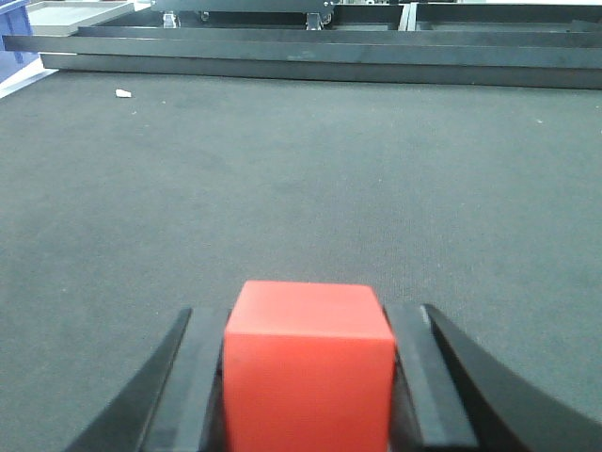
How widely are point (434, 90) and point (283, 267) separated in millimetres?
594

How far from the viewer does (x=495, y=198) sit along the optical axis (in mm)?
601

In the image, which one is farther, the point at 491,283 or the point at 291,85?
the point at 291,85

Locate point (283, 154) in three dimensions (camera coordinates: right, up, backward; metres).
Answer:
(-0.027, 0.087, -0.729)

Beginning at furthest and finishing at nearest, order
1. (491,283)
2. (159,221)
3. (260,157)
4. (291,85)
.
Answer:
1. (291,85)
2. (260,157)
3. (159,221)
4. (491,283)

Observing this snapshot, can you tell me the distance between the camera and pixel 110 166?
2.335ft

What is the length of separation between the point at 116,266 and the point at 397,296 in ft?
0.989

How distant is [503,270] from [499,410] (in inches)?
17.77

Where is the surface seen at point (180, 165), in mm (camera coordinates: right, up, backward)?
(-183, 69, -709)

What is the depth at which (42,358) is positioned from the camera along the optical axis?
0.404 meters

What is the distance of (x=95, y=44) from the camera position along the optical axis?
42.26 inches

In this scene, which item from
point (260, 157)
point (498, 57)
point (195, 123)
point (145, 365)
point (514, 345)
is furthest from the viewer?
point (498, 57)

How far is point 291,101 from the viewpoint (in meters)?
0.918

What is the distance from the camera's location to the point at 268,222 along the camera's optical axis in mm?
574

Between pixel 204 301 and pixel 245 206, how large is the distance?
0.579 ft

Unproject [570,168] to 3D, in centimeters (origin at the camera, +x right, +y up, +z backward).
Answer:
(37.8, 5.9, -65.8)

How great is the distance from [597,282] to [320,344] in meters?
0.472

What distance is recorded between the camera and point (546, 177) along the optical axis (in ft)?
2.094

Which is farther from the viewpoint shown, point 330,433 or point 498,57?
point 498,57

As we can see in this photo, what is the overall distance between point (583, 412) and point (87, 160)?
27.52 inches

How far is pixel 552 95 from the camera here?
88.2 centimetres

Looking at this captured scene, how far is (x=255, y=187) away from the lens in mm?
647

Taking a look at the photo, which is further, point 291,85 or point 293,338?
point 291,85
